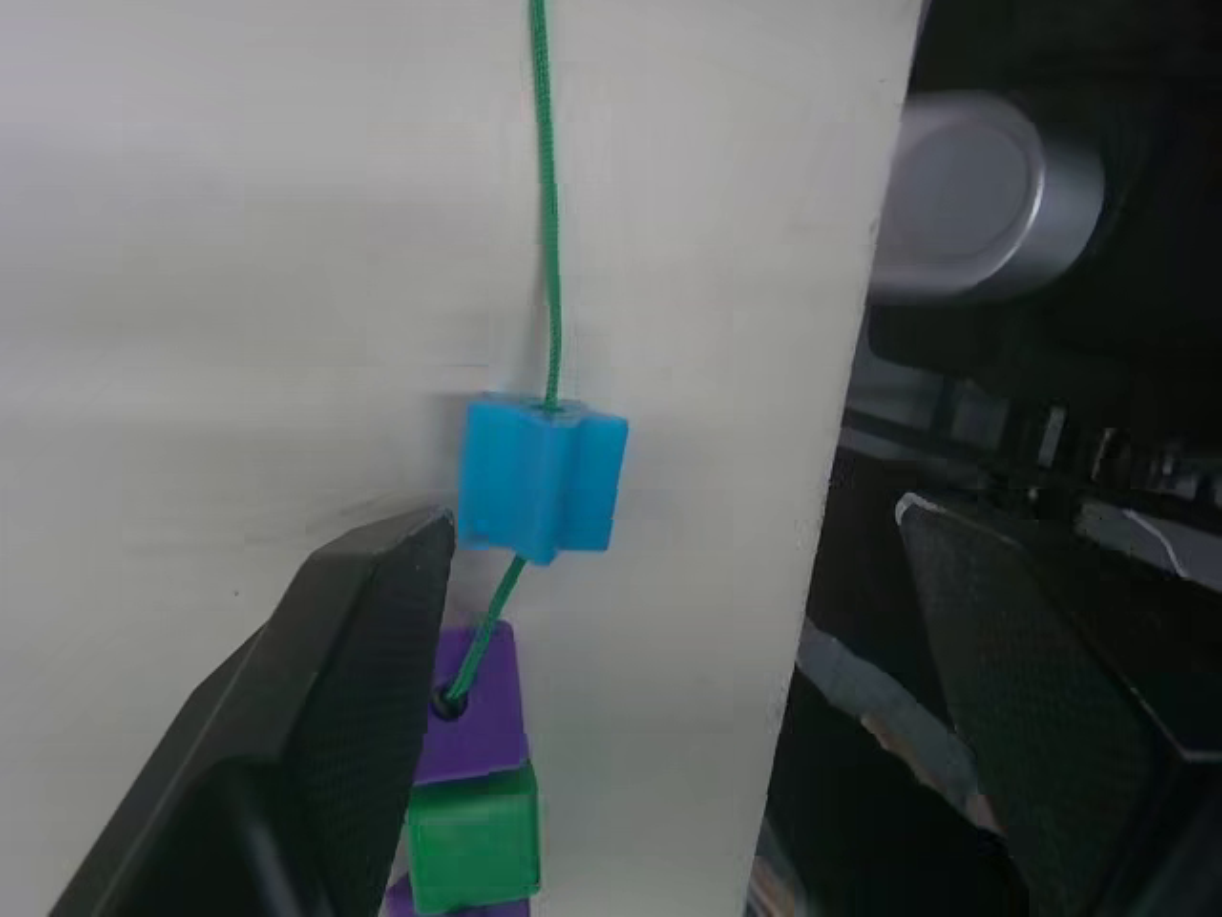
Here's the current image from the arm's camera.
The green block near (472, 830) is the target; the vertical direction the small blue plastic block near (541, 469) needs to travel in the image is down.
The vertical direction in the picture that takes the small blue plastic block near (541, 469) to the purple block near (472, 746) is down.
